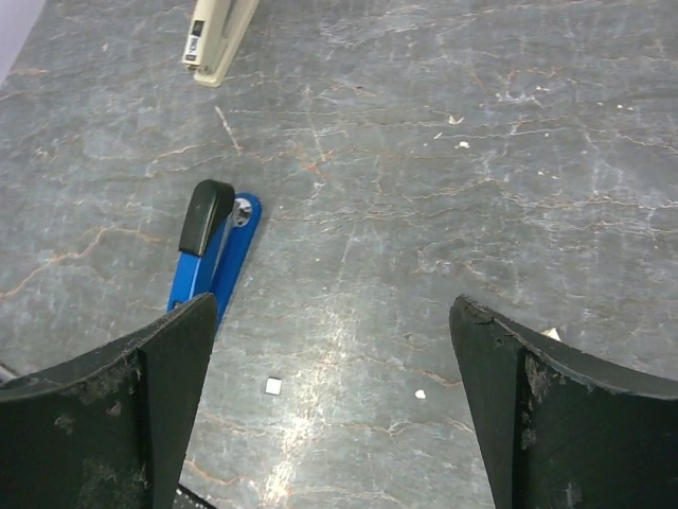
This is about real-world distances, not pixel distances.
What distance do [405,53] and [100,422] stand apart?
0.389 metres

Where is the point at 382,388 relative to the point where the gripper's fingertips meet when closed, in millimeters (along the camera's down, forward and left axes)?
(84, 169, -37)

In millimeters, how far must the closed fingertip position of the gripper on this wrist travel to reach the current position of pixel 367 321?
190

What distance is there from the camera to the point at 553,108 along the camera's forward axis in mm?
331

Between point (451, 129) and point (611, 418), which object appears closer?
point (611, 418)

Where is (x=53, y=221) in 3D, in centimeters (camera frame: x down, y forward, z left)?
(-3.9, 46.2, 31.9)

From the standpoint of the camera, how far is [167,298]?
0.394 m

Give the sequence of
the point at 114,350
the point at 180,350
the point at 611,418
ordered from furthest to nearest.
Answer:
the point at 180,350, the point at 114,350, the point at 611,418

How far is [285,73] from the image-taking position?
1.363 feet

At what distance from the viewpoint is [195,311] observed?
5.15 inches

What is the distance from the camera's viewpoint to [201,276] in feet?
1.114

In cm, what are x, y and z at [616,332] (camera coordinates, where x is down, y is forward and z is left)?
(5.3, 28.3, -19.2)

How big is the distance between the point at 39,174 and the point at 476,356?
1.805 feet

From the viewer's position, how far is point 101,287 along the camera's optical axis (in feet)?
1.378

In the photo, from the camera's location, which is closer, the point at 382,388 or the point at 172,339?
the point at 172,339

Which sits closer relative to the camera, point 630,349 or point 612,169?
point 630,349

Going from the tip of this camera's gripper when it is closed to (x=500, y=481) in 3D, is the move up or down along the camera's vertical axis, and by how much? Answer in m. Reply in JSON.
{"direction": "down", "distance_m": 0.041}

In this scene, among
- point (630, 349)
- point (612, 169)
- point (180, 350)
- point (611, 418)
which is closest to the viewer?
point (611, 418)

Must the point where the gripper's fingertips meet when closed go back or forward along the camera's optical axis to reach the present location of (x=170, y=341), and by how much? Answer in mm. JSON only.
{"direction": "back", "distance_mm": 40}

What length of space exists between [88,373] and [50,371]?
10 mm

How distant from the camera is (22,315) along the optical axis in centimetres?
44.3

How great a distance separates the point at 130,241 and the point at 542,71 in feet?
1.358

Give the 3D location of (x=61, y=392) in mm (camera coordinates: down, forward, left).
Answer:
(23, 69, 46)

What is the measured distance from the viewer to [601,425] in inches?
2.60

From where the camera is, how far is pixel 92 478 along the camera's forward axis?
75mm

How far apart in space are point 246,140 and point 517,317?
0.294 m

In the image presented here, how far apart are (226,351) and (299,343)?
6.9cm
